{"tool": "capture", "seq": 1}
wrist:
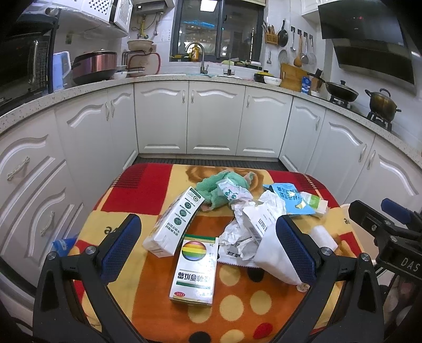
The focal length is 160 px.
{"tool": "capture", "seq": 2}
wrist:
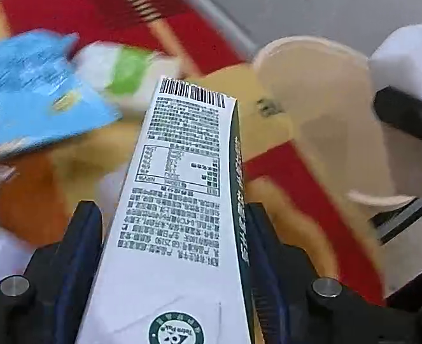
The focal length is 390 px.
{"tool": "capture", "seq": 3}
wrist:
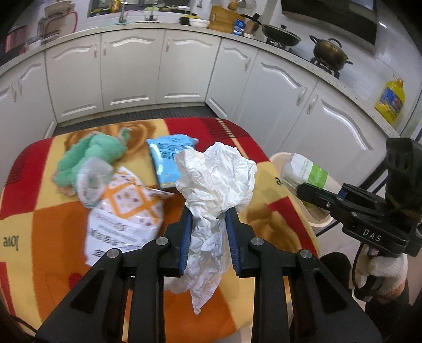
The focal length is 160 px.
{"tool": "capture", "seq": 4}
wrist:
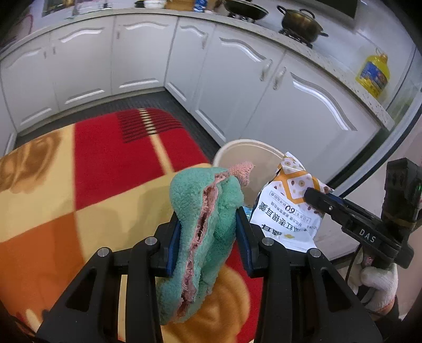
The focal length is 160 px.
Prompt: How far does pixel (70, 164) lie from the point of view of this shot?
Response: 163 mm.

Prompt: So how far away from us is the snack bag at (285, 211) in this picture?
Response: 163 mm.

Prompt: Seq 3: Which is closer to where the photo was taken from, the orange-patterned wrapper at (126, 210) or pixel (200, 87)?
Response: The orange-patterned wrapper at (126, 210).

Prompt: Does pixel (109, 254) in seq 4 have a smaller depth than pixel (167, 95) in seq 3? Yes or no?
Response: Yes.

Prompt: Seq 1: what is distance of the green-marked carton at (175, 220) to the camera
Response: 216 mm.

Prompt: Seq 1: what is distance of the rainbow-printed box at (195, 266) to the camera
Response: 180 mm.

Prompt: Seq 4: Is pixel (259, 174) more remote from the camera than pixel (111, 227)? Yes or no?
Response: Yes.

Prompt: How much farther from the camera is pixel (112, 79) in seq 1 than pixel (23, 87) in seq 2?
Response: 900 mm.

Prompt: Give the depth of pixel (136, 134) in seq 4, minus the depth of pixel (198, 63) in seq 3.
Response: -884 mm.

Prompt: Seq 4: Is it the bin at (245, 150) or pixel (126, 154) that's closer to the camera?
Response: Pixel (126, 154).

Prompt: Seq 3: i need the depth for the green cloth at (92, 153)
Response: 178 mm.

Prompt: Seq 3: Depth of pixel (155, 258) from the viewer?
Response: 64 mm.

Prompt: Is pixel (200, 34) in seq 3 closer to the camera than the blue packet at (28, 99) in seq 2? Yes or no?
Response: No.

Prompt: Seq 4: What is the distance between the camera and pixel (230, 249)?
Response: 104 mm.

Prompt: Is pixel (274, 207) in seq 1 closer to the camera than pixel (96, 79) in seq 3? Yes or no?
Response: Yes.

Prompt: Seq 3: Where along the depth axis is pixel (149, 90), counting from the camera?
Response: 1124 mm.

